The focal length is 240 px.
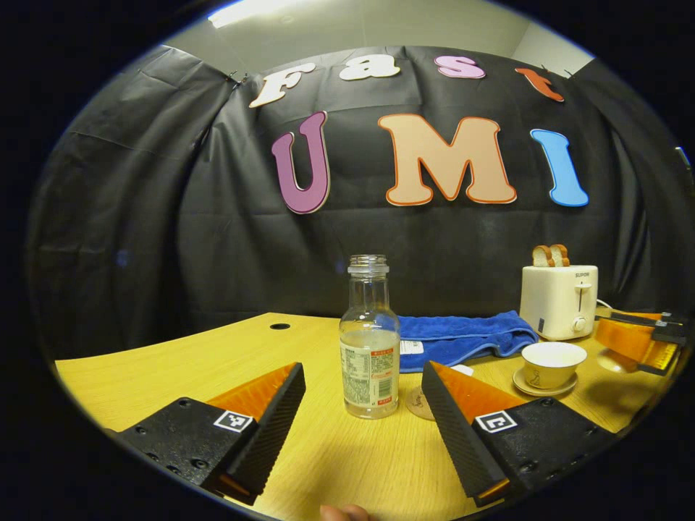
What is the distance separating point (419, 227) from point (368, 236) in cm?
13.4

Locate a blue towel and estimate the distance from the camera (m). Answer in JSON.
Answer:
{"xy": [463, 334], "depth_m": 0.343}

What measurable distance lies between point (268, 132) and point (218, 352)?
2.585 ft

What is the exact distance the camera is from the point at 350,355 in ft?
0.62

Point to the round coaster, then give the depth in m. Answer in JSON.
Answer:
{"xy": [416, 401], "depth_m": 0.214}

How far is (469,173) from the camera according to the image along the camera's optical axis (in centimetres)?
49.5

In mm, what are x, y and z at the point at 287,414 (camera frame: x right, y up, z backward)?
(-35, -94, -96)

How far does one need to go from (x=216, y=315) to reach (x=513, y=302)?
91.9 centimetres

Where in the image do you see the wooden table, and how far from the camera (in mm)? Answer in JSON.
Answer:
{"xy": [192, 362], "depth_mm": 306}

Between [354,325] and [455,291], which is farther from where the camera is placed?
[455,291]

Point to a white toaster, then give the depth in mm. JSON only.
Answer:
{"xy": [559, 300], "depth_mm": 288}

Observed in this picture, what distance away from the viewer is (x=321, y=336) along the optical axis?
493 millimetres

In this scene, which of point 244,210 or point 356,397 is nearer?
point 356,397

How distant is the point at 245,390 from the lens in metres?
0.10

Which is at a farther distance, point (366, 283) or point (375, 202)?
point (375, 202)

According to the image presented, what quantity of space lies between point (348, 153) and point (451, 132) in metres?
0.30

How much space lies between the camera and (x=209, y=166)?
697 millimetres

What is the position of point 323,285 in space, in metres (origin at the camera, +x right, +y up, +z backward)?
(-0.068, -0.080, -0.652)

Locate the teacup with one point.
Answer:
(550, 364)

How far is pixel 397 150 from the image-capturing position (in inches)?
21.19

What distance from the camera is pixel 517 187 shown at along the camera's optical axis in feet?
1.54

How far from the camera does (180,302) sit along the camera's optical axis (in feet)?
2.17
